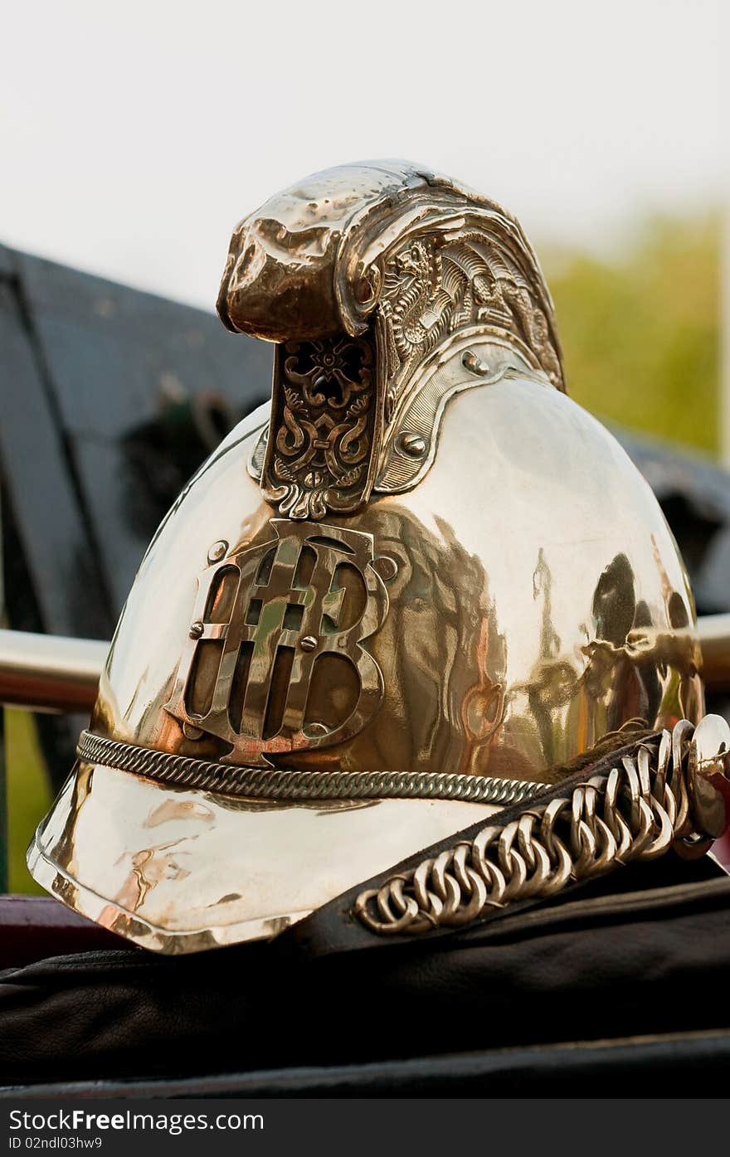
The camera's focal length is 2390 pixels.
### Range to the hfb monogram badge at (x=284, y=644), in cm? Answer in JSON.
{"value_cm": 83.4}

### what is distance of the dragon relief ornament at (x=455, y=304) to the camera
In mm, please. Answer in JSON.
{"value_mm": 908}

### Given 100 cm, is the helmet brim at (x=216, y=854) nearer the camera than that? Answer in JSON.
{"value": true}

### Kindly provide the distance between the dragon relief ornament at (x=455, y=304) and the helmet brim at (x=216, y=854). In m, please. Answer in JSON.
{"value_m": 0.235}

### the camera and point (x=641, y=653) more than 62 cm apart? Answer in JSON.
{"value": true}

